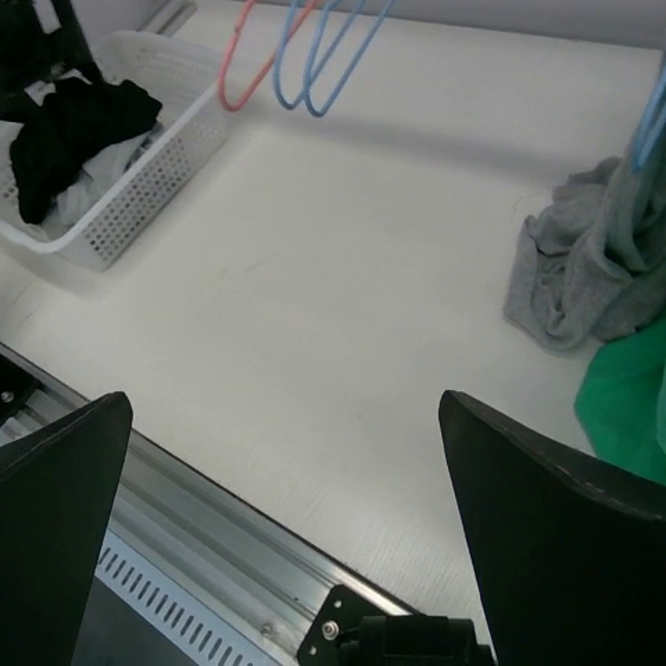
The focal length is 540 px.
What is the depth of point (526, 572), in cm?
9.7
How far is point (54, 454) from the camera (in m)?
0.104
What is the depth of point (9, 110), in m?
0.616
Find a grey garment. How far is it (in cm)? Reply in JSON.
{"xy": [598, 264], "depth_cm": 41.7}
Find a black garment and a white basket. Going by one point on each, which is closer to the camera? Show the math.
Black garment: pixel (83, 118), depth ≈ 64.2 cm
White basket: pixel (176, 70), depth ≈ 76.3 cm
Depths: 64.2 < 76.3
Closer: black garment
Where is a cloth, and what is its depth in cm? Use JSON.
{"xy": [99, 174], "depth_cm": 65.5}
